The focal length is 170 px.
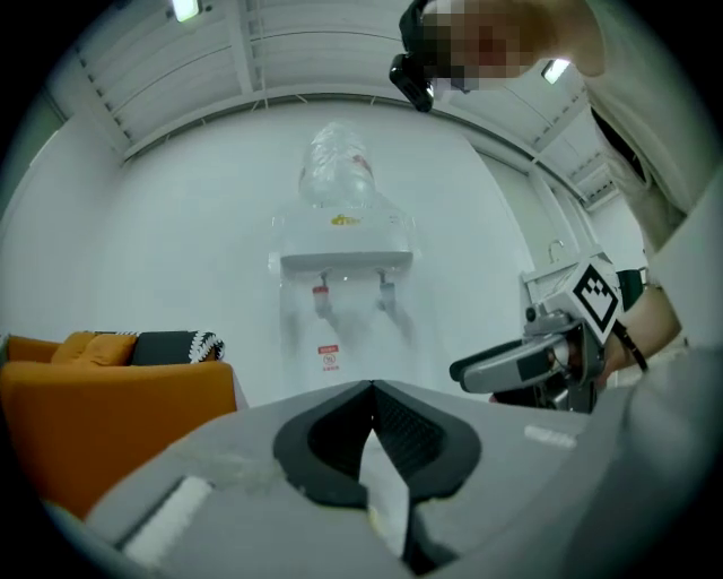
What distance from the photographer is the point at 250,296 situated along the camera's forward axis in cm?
59.4

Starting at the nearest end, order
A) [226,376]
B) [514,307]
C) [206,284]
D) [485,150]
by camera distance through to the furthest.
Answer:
1. [226,376]
2. [206,284]
3. [514,307]
4. [485,150]

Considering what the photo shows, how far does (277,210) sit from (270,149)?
568 millimetres

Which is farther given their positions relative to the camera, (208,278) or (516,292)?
(516,292)

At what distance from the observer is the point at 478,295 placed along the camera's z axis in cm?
73.9

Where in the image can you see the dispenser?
(343, 243)

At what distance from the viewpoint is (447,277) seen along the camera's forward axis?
0.737 meters

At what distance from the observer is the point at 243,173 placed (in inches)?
29.29

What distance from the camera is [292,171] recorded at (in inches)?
30.81

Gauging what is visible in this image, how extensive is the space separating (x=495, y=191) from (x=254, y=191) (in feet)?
5.365

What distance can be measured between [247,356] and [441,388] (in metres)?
0.753

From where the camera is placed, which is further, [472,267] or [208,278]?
[472,267]

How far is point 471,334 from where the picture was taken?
2.237 ft

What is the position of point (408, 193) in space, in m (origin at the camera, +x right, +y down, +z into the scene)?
(0.235, -0.537, 0.841)

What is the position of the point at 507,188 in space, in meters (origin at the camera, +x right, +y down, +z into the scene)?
(1.542, -1.127, 1.354)

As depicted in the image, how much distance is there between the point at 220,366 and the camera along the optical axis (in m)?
0.447

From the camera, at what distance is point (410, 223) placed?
0.786 meters

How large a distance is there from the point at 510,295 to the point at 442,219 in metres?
0.562
